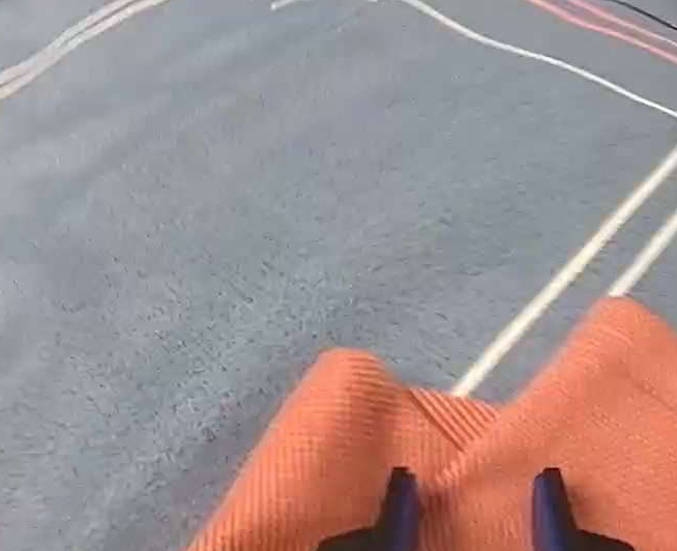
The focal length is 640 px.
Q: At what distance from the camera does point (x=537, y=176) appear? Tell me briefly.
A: 179 millimeters, roughly.
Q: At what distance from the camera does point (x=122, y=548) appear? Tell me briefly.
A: 127 millimeters, roughly.
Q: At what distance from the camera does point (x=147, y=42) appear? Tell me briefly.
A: 303 millimeters, roughly.
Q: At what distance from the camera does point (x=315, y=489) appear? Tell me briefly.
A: 119 millimeters, roughly.
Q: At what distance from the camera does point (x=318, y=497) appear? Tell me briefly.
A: 118 millimeters, roughly.
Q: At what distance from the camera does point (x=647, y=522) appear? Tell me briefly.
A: 107 millimeters, roughly.
